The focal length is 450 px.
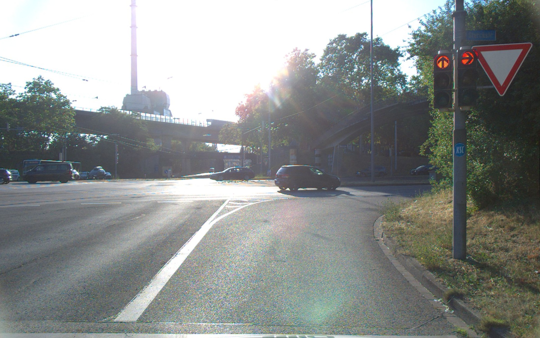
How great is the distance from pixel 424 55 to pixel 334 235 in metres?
4.56

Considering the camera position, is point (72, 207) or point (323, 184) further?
point (323, 184)

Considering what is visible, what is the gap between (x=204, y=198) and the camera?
20.6 meters

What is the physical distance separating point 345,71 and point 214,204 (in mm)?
61375

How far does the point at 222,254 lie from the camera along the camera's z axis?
781 cm

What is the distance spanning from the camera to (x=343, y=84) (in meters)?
72.9

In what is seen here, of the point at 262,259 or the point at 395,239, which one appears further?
the point at 395,239

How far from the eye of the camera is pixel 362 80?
73025 millimetres

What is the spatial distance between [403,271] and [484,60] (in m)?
3.26

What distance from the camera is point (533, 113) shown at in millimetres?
8339

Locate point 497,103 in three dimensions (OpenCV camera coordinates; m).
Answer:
(4.96, -1.32, 10.06)

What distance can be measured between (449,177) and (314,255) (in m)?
6.28

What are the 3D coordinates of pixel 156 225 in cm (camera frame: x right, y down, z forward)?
(-305, 145, 1175)

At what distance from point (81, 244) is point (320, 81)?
71.3 m

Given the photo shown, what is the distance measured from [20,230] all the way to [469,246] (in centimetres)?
975

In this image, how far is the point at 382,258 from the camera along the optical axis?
25.6ft

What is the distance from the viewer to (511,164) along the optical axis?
9.54 m

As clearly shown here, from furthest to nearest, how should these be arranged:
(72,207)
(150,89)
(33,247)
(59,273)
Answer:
1. (150,89)
2. (72,207)
3. (33,247)
4. (59,273)

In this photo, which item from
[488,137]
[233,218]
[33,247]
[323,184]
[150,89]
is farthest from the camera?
[323,184]

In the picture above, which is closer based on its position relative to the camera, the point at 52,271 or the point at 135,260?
the point at 52,271

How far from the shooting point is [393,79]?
75.2 meters

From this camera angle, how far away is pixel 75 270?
669 centimetres

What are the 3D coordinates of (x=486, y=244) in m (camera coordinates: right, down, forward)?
(3.64, 1.28, 7.78)
